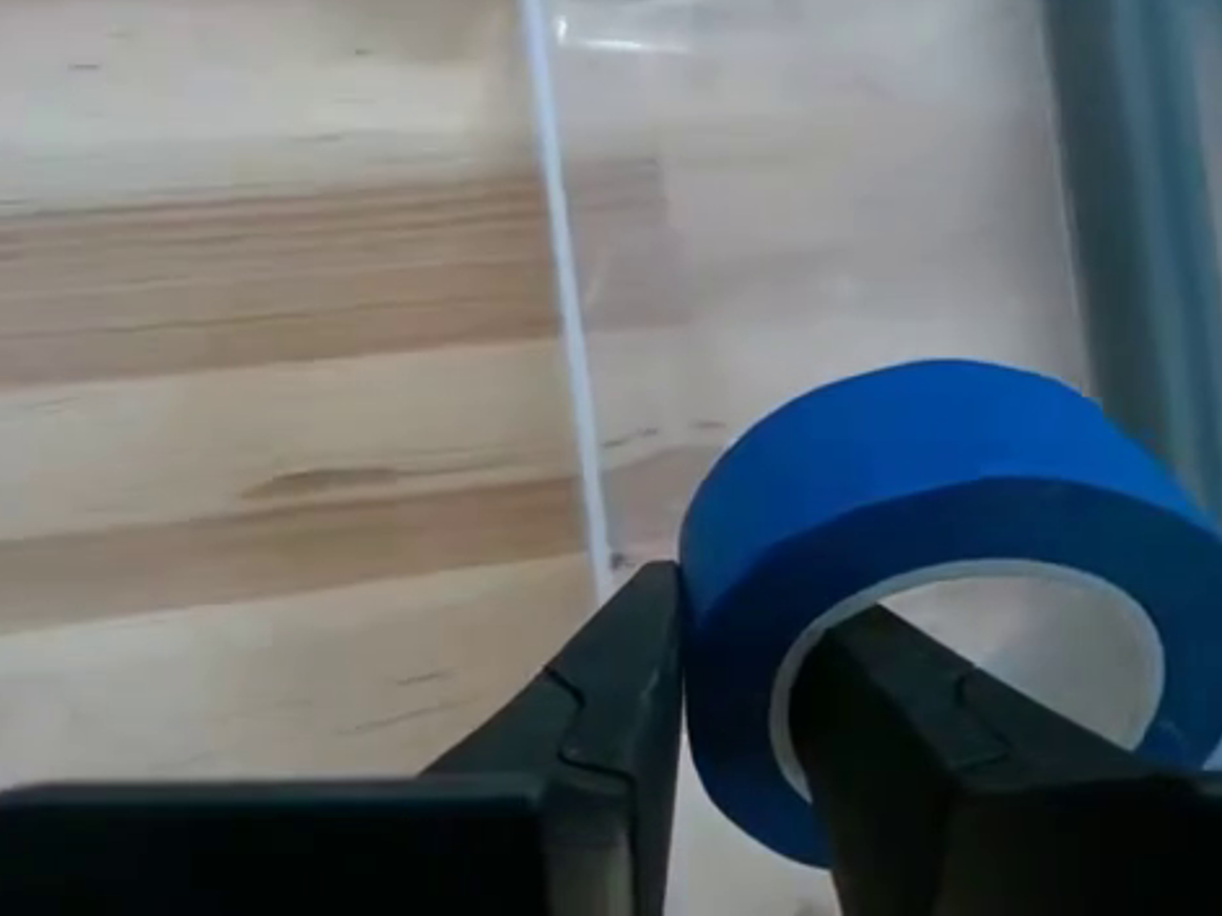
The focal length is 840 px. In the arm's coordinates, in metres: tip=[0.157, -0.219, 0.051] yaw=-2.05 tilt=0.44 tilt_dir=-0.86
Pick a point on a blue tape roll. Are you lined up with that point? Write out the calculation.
Blue tape roll: pixel (937, 463)
Where the gripper would land: (655, 552)
Offset right in the picture ≈ 0.012 m
Offset up in the picture ≈ 0.016 m
Picture right, in the arm's axes = (cos(yaw), sin(yaw)) = (cos(-2.05), sin(-2.05)) = (-0.461, -0.887)
Picture up, in the arm's axes = (-sin(yaw), cos(yaw)) = (0.887, -0.461)
Move = offset right · picture right + offset up · picture up = 0.012 · (-0.461, -0.887) + 0.016 · (0.887, -0.461) = (0.009, -0.018) m
New position = tip + move = (0.157, -0.219) + (0.009, -0.018) = (0.166, -0.237) m
Length of the move = √(0.009² + (-0.018)²) = 0.02012 m
Lined up (within 0.02 m)? 0.02012 ≥ 0.02, so no
